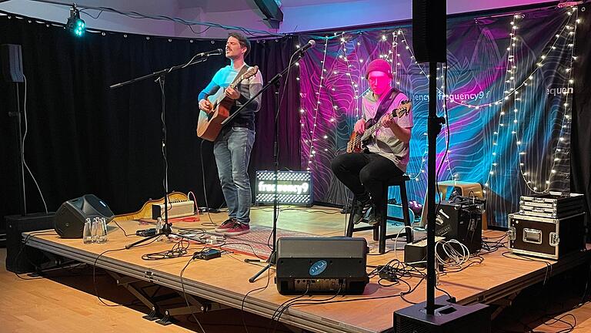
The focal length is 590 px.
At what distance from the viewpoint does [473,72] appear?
5.52 m

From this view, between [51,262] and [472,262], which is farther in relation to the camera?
[51,262]

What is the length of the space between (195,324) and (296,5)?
451 centimetres

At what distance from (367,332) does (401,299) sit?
53cm

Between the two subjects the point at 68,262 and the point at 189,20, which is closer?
the point at 68,262

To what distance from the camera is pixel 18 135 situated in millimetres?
4777

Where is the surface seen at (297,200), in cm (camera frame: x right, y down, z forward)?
(2, 39, 670)

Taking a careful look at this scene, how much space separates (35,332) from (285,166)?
4.13m

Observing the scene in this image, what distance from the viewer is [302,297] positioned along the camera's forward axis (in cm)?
298

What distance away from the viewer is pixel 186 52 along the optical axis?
267 inches

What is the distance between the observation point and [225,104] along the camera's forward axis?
15.0 feet

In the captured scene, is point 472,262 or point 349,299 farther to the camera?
point 472,262

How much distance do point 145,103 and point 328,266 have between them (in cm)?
423

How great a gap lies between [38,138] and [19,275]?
1687mm

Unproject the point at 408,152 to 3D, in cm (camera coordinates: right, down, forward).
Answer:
(80, -10, 418)

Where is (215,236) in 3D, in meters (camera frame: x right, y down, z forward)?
(-0.62, 0.54, 4.58)

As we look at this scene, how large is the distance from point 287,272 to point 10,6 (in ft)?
15.0

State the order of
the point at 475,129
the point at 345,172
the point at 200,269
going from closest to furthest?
the point at 200,269, the point at 345,172, the point at 475,129

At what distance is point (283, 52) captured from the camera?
22.9 feet

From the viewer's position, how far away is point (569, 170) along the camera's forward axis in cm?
494

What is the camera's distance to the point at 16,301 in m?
3.91

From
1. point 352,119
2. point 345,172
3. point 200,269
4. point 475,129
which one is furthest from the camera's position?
point 352,119

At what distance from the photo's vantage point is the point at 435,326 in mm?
2219
